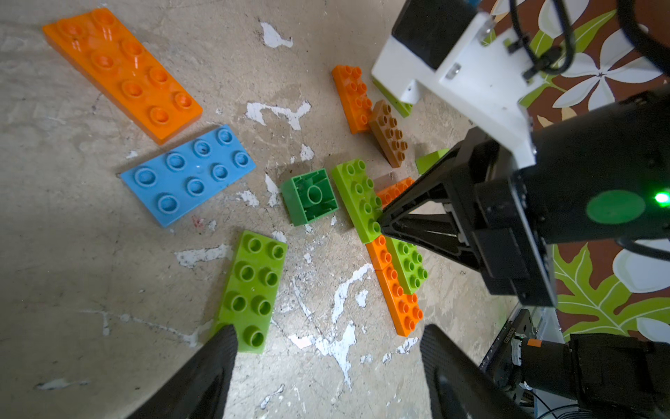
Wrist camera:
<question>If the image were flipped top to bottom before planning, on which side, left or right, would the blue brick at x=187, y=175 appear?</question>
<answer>left</answer>
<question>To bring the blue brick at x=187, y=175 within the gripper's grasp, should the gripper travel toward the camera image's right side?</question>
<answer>no</answer>
